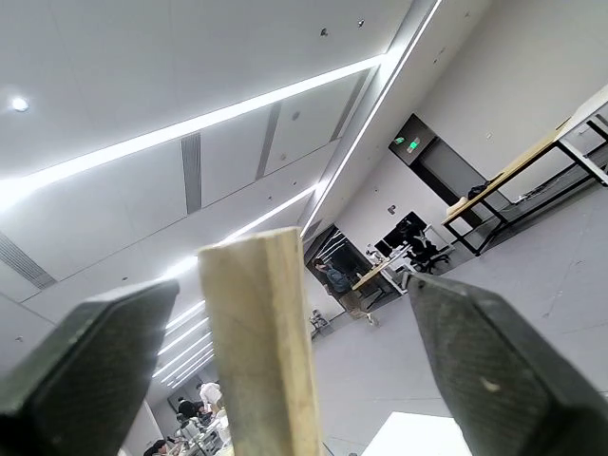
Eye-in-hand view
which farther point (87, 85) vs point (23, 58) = point (87, 85)
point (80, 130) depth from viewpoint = 5 ft
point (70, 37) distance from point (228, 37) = 3 ft
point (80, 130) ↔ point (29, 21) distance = 2 ft
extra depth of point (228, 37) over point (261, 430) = 6 ft
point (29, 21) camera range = 4 ft
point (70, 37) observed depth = 4 ft
